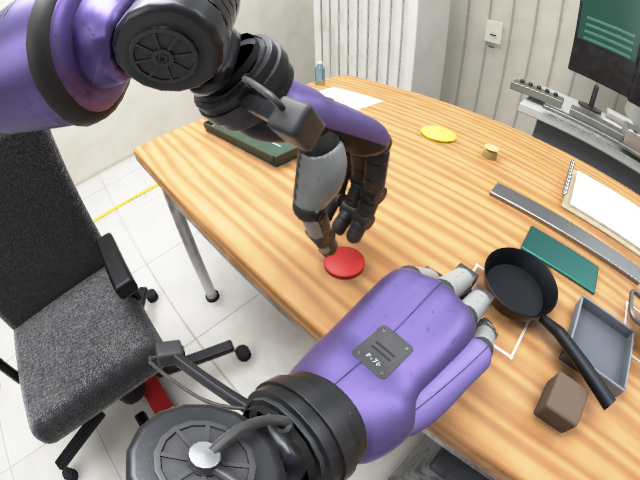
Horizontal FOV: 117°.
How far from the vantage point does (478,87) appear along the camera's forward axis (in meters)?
2.593

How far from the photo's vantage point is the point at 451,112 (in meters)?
1.024

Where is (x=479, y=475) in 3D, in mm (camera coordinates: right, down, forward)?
(305, 450, 425)

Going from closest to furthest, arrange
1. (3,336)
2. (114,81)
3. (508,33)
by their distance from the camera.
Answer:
(114,81)
(3,336)
(508,33)

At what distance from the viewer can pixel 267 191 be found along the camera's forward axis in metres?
0.659

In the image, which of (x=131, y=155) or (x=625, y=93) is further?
(x=131, y=155)

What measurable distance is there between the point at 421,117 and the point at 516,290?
0.729m

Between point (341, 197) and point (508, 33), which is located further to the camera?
point (508, 33)

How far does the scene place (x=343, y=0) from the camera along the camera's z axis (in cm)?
196.7

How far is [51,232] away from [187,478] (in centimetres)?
94.8

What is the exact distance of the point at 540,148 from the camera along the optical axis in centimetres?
84.4

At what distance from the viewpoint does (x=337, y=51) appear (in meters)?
2.318

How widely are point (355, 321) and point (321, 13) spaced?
2754 millimetres

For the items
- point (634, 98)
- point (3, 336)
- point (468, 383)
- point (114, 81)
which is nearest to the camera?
point (114, 81)

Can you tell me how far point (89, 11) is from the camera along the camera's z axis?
13.1cm

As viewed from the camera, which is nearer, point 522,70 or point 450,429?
point 450,429

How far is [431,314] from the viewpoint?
0.253 meters

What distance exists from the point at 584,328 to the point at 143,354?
94.3cm

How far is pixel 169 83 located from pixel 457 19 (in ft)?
10.763

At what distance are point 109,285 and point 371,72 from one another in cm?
228.4

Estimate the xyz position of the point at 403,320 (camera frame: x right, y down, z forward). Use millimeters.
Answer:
(69, 67, 248)

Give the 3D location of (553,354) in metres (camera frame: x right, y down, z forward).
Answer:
(0.347, 0.170, 0.354)

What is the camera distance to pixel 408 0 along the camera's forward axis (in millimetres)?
1635
